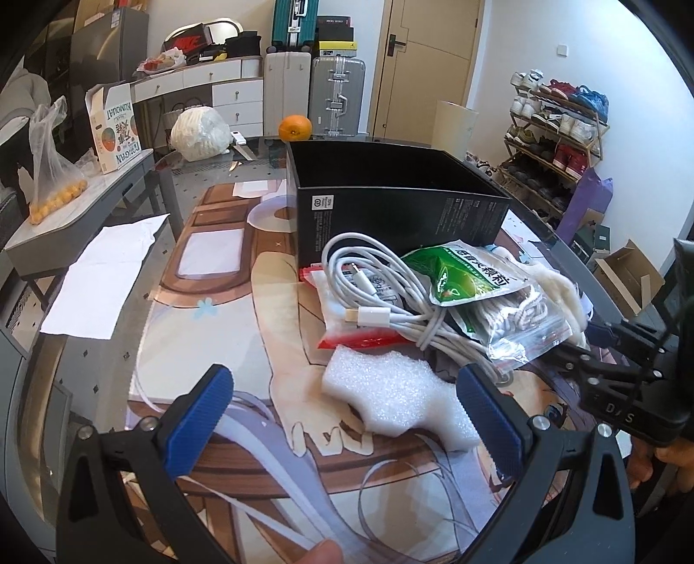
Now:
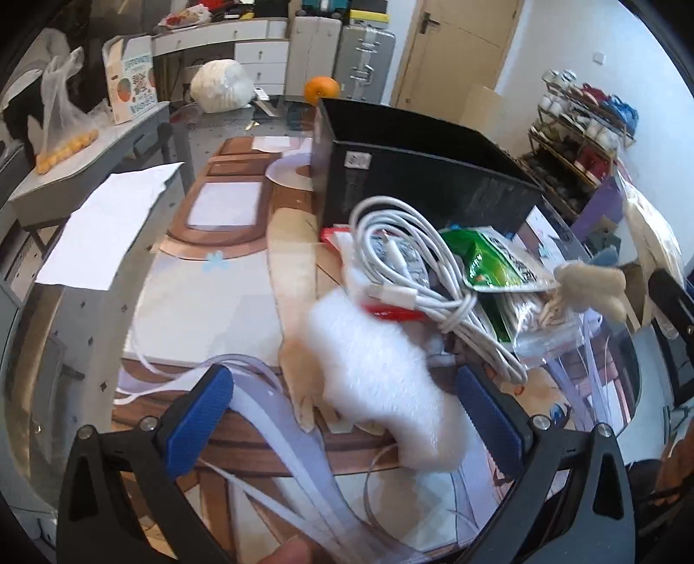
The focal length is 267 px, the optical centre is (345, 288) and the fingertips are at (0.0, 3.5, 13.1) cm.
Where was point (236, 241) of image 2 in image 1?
[223, 287]
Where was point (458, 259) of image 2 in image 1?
[425, 279]
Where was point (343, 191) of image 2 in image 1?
[314, 231]
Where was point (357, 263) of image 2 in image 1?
[332, 295]
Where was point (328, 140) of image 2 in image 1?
[295, 186]
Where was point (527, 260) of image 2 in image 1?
[498, 264]
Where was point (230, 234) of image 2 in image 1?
[218, 281]
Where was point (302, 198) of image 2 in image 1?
[282, 241]
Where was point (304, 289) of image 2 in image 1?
[288, 326]
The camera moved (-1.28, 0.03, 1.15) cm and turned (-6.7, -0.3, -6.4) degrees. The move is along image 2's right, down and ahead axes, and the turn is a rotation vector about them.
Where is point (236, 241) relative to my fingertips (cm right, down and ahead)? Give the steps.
In image 1: (223, 287)
Lens distortion: too large to triangulate
Depth ≈ 17.1 cm
Right of the camera ≈ -7.5 cm
Down from the camera ≈ -3.3 cm
From the fingertips = (right, down, depth) - fingertips = (-7.5, -3.3, 17.1) - (0.0, 3.5, 13.1) = (-7.5, -6.8, 4.0) cm
Would closing now pinch that exact spot? no
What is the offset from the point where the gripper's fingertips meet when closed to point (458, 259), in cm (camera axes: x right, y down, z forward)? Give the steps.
In image 1: (425, 279)
Lens distortion: too large to triangulate
Depth ≈ 14.9 cm
Right of the camera ≈ 6.8 cm
Down from the camera ≈ -1.8 cm
From the fingertips = (right, down, depth) - fingertips = (6.8, -1.8, 14.9) - (0.0, 3.5, 13.1) = (6.8, -5.3, 1.8) cm
Would closing now pinch that exact spot? no
